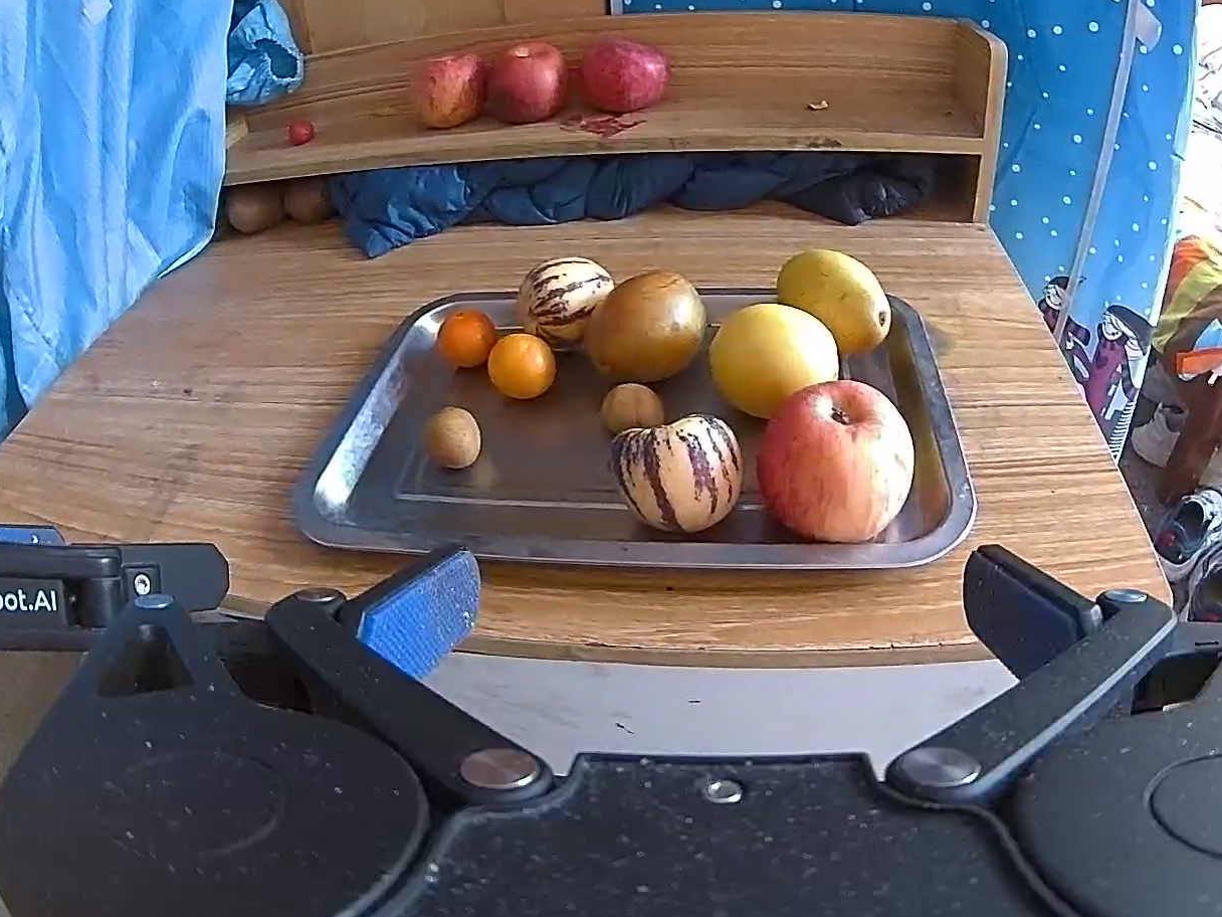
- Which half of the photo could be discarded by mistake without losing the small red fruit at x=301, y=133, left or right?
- right
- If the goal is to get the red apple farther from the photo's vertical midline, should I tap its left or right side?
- left
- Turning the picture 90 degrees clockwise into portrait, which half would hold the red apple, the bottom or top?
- bottom
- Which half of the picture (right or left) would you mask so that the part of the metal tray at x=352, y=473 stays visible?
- right
